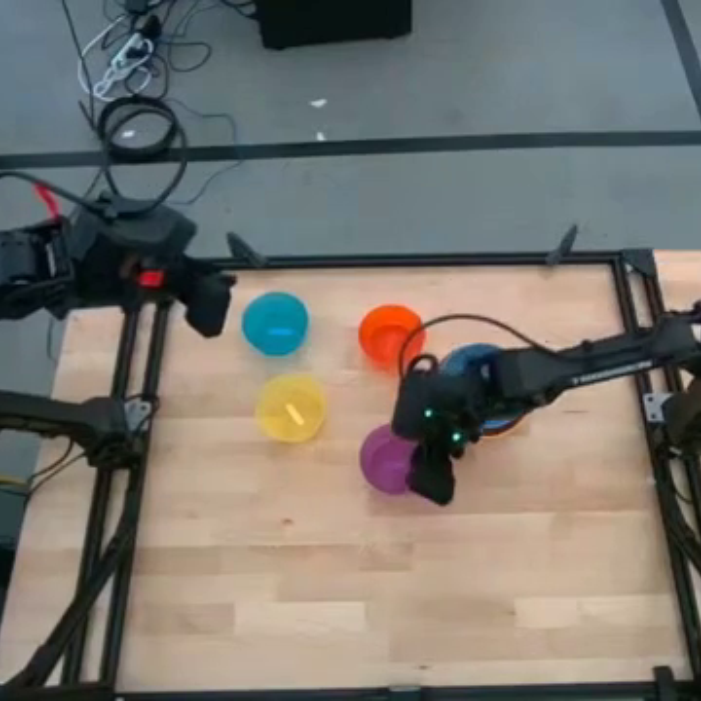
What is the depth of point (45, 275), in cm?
58.7
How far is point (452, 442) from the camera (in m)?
0.822
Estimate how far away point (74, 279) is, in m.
0.581
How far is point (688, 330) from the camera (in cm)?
66.8
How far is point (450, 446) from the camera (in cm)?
82.8
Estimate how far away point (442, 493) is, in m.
0.793
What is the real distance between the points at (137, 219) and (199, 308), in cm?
12.0
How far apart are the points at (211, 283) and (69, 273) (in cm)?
14.3
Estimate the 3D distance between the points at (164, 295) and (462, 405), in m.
0.370
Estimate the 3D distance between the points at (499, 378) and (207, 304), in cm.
34.3
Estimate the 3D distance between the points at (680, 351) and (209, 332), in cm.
50.9
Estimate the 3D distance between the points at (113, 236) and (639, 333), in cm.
55.0
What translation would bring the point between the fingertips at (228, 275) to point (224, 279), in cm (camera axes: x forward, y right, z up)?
-3.8, 0.5, -0.9
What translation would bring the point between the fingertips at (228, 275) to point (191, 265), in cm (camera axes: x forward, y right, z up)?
-2.9, -3.8, 0.8
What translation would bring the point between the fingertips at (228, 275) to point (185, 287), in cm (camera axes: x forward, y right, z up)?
-8.8, -2.6, -2.4
